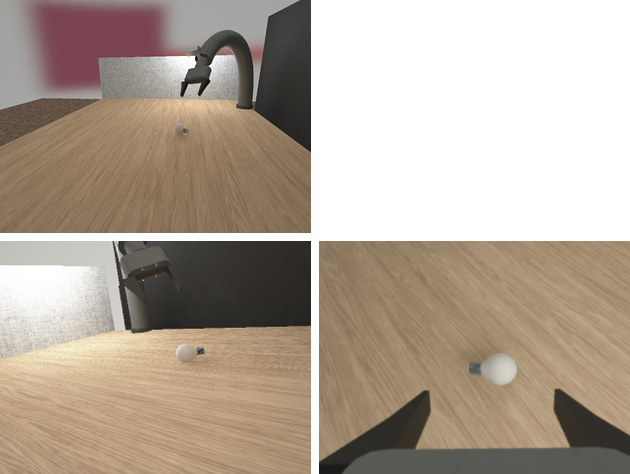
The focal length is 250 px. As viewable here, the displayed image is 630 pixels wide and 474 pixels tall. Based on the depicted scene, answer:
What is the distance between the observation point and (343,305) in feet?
1.477

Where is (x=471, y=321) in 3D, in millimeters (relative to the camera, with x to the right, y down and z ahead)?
(-4, -53, 370)

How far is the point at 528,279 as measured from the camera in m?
0.378

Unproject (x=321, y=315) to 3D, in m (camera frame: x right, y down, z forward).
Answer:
(-0.266, -0.074, 0.452)

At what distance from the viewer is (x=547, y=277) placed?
371 millimetres

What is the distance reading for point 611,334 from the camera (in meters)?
0.309

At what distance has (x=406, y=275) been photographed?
0.446 meters

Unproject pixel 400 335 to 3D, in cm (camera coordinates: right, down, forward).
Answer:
(-11.2, -3.3, 39.0)

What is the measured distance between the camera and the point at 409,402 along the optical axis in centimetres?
14.9

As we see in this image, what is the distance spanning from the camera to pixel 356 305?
44.2cm

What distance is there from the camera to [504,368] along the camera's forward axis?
28.6 cm

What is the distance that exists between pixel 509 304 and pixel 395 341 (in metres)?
0.181

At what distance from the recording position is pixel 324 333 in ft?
1.416

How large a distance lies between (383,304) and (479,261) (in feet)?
0.582
